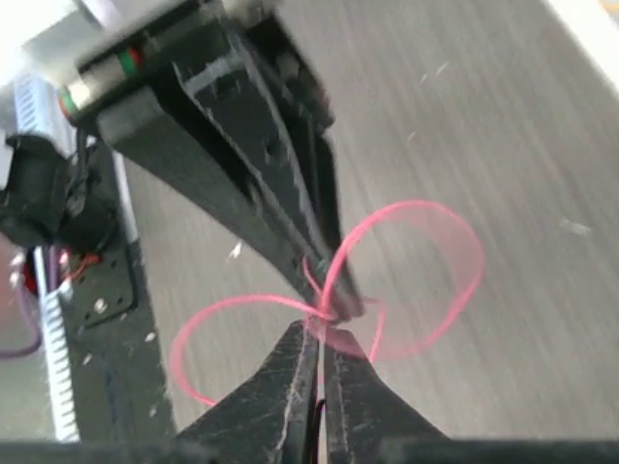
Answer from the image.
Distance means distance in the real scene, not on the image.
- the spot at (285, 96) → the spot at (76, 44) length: 3 inches
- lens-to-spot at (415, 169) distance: 22 inches
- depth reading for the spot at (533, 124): 21 inches
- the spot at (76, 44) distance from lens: 7 inches
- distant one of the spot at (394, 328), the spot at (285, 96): the spot at (394, 328)
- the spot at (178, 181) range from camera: 9 inches
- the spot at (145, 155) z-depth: 8 inches
